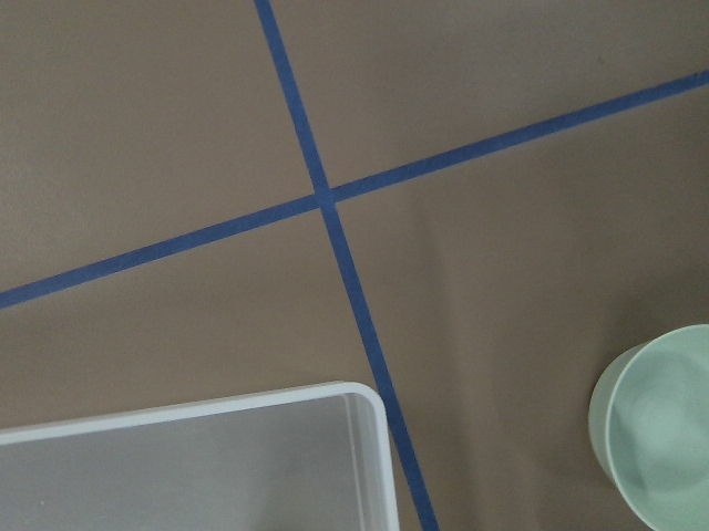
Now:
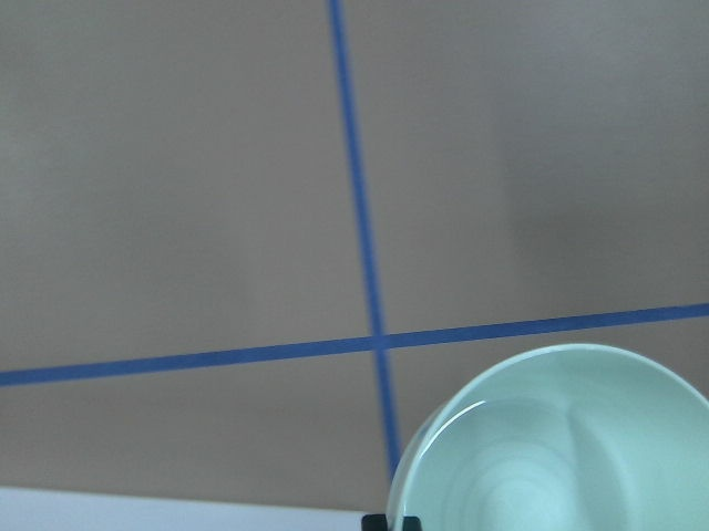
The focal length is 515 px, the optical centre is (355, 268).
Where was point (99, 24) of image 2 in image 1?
out of view
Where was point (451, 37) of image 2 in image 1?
out of view
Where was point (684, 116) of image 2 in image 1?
out of view
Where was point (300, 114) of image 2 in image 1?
out of view
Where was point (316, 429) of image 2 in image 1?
[273, 304]
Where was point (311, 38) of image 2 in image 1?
out of view
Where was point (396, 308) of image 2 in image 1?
[331, 159]
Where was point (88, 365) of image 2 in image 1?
out of view
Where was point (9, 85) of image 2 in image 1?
out of view
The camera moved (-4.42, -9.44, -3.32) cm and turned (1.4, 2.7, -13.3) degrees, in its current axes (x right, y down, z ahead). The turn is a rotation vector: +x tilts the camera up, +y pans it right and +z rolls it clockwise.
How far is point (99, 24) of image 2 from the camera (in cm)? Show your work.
Same point in image 1: out of view, so can't triangulate
Depth by eye ≈ 37.7 cm
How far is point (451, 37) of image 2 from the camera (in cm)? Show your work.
Same point in image 1: out of view, so can't triangulate
Depth by eye ≈ 39.6 cm
